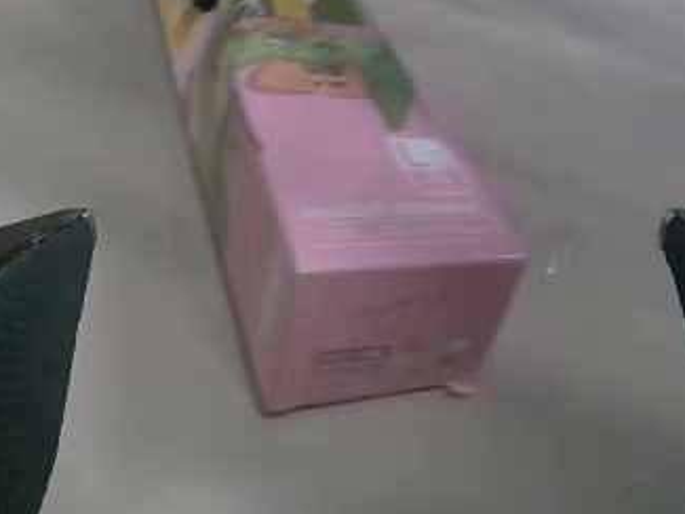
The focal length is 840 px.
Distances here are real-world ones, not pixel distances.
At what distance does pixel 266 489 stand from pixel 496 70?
8.32 inches

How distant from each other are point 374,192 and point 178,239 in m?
0.081

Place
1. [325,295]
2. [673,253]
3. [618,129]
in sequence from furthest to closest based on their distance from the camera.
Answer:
[618,129] > [325,295] > [673,253]

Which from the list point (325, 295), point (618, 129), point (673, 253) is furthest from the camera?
point (618, 129)

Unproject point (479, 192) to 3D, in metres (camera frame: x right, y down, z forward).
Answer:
(0.032, -0.015, 0.199)

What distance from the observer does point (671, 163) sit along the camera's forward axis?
0.302m

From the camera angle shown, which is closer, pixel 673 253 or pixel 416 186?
pixel 673 253

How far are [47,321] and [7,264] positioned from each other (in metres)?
0.012

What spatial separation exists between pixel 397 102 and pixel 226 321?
7.6 centimetres

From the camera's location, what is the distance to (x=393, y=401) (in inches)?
8.41

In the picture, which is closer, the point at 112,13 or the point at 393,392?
the point at 393,392

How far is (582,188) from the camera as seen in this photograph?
0.936 ft

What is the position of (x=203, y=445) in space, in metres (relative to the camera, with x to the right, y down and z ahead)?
(-0.033, 0.045, 0.199)

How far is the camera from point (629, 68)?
1.147ft

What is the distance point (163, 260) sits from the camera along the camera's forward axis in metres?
0.244

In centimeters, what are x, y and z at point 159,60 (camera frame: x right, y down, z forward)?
(-7.3, -7.9, 32.5)

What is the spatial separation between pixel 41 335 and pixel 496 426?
14.8 cm

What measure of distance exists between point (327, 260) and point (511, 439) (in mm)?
70

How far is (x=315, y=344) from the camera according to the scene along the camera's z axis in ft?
0.623

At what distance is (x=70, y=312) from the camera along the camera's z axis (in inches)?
3.70

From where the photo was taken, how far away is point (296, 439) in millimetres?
203

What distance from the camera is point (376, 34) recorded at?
0.247m

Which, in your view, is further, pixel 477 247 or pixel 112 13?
pixel 112 13
